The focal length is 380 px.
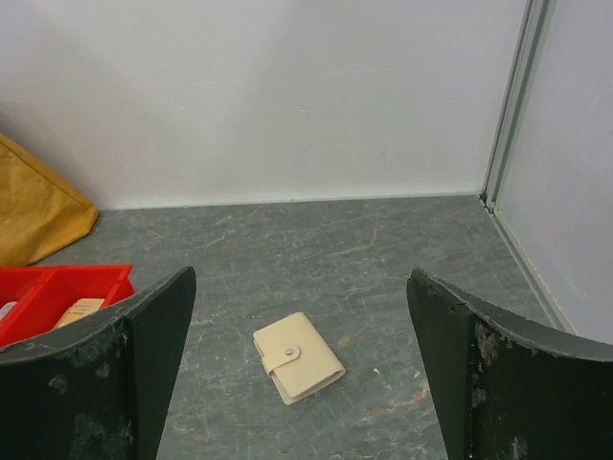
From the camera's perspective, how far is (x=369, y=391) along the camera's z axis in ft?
1.416

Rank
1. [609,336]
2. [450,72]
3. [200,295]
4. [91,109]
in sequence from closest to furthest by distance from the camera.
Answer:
1. [609,336]
2. [200,295]
3. [450,72]
4. [91,109]

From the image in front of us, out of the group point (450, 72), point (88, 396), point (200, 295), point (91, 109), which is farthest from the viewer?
point (91, 109)

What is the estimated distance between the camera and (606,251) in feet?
1.417

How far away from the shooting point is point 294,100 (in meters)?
0.670

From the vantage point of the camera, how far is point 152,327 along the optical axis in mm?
108

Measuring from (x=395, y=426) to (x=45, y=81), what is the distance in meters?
0.790

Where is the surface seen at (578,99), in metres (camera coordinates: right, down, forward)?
(0.357, -0.173, 0.485)

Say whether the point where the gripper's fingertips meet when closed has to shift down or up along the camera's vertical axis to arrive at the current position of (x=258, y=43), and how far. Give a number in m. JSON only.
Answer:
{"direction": "up", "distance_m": 0.329}

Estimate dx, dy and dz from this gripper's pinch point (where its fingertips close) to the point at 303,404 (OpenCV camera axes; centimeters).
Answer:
(0.0, 18.0, 27.6)

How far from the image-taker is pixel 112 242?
700 millimetres

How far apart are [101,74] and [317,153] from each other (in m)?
0.413

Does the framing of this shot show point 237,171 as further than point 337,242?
Yes

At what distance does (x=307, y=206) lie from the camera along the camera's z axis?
2.433ft

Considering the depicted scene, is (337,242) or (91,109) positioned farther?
(91,109)

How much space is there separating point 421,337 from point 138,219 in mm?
730

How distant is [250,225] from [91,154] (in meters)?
0.364

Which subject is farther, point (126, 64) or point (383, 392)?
point (126, 64)

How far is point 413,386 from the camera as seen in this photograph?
1.415 ft

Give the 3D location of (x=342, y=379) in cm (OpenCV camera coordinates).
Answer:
(4.5, 17.6, 44.6)

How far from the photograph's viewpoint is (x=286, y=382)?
1.399ft

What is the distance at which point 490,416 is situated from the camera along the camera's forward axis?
0.085 m

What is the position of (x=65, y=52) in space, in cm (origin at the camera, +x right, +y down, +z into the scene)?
(-41.3, -30.9, 64.1)

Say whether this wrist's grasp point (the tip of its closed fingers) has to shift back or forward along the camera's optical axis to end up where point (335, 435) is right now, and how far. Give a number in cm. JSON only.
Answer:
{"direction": "forward", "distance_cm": 24.7}

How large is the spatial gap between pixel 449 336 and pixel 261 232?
59.4 centimetres

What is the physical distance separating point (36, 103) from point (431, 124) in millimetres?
736

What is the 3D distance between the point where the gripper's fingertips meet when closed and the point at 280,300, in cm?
41.5
